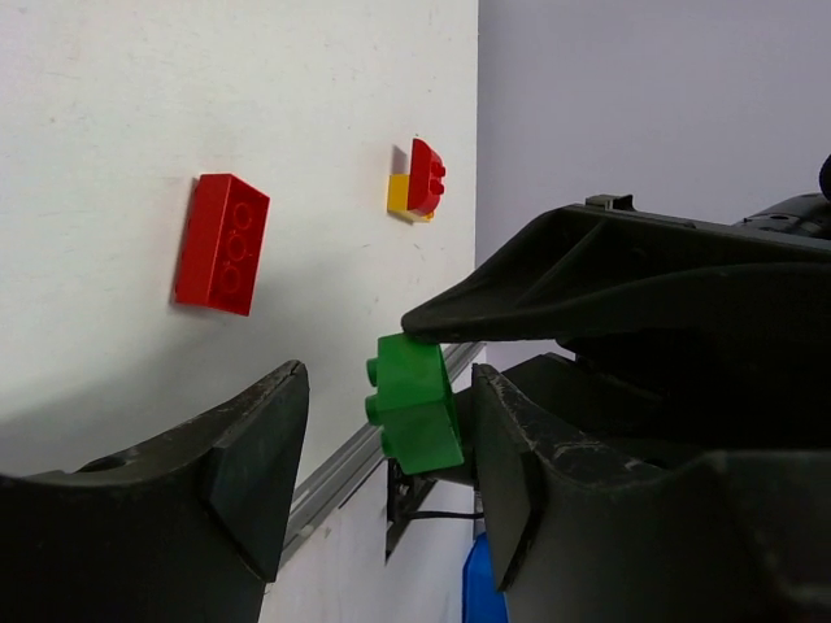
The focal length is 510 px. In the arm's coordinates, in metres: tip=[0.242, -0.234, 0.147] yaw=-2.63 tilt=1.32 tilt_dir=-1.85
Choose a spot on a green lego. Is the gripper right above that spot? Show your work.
Green lego: at (413, 408)
Going straight down, the gripper lands at: (387, 373)
Offset right in the picture ≈ -0.004 m
Offset up in the picture ≈ -0.008 m
Picture right, in the arm's axes = (cos(yaw), sin(yaw)) = (cos(-2.63), sin(-2.63)) = (-0.872, -0.490)
Picture up, in the arm's axes = (-sin(yaw), cos(yaw)) = (0.490, -0.872)
Move = offset right · picture right + offset up · picture up = -0.004 · (-0.872, -0.490) + (-0.008) · (0.490, -0.872) = (0.000, 0.009) m
New position = tip + move = (0.242, -0.234) + (0.000, 0.009) = (0.242, -0.225) m
Distance to move = √(0.000² + 0.009²) = 0.009 m
Lined up (within 0.02 m)? 0.009 < 0.02, so yes
